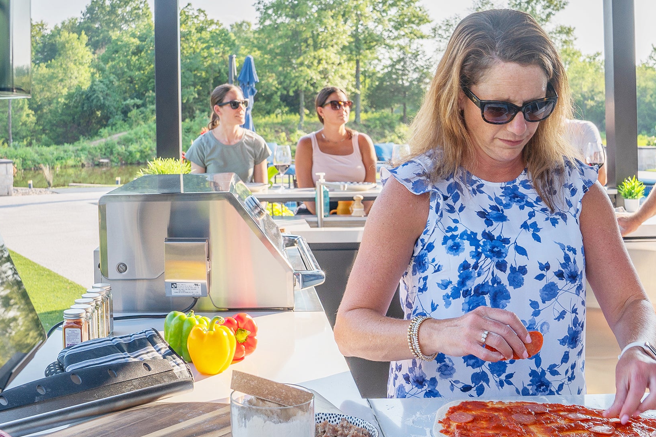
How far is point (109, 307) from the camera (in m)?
2.334
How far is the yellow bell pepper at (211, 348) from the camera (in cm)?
201.4
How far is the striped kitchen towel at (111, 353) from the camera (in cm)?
183.9
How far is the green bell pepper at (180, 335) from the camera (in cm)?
212.7
